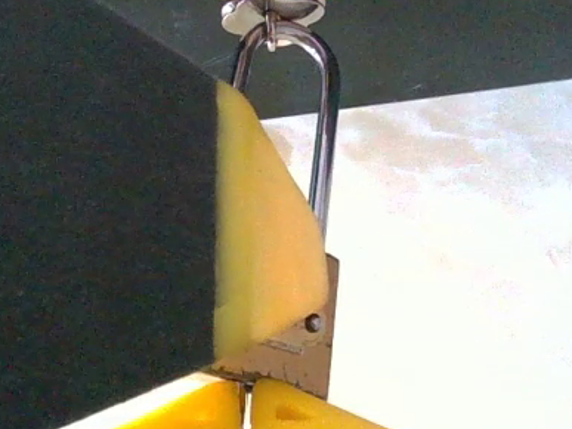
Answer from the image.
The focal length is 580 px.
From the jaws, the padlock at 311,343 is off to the right as seen in the photo.
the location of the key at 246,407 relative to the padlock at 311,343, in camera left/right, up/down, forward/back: 1.1 centimetres left, 0.6 centimetres down and 1.4 centimetres back
